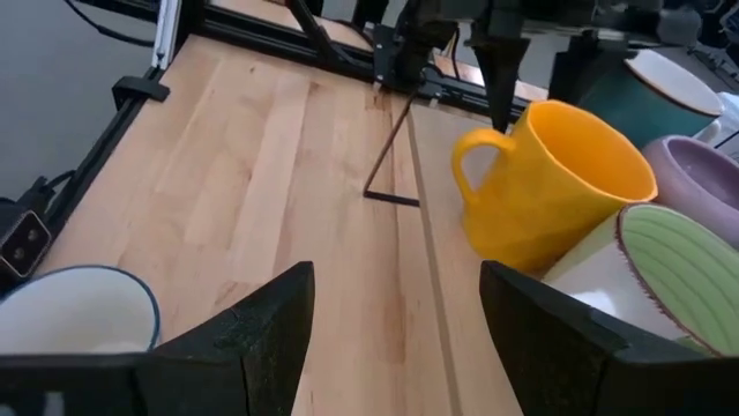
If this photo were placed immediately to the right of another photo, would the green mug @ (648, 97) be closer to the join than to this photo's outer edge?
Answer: no
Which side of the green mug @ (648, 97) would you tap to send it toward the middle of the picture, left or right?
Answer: right
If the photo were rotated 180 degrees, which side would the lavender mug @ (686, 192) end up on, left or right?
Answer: left
